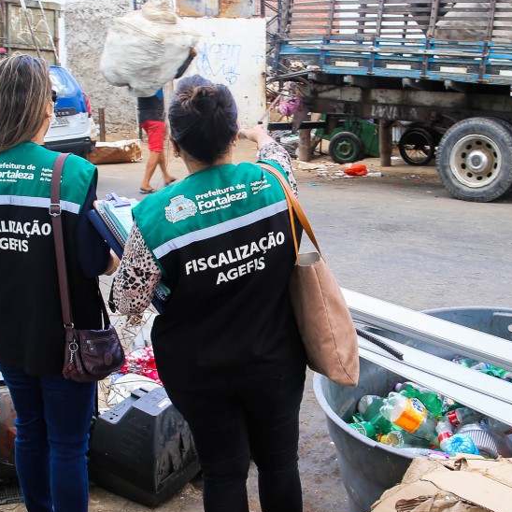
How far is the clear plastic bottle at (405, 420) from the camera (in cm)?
346.3
